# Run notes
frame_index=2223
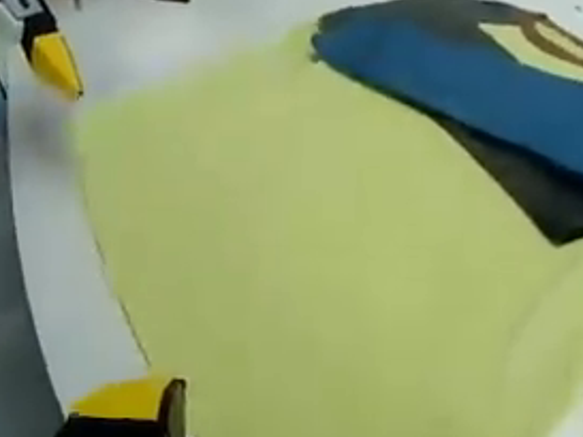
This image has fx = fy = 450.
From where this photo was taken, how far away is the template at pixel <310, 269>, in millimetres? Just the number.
215
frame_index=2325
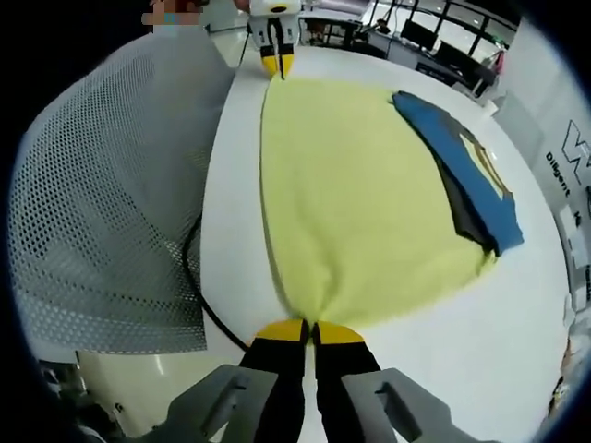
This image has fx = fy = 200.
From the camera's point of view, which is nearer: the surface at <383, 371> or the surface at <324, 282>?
surface at <383, 371>
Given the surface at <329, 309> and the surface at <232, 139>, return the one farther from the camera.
surface at <232, 139>
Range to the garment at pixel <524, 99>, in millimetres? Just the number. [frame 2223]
279
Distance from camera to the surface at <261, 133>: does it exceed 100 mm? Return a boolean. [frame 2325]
True
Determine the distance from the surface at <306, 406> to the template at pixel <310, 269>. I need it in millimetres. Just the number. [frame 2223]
68
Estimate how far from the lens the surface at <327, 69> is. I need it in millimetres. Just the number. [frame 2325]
301
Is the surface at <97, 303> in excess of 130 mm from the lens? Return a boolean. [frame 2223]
True
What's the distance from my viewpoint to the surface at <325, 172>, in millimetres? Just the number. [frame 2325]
173
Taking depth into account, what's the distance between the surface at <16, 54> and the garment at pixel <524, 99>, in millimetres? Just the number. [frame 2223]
598
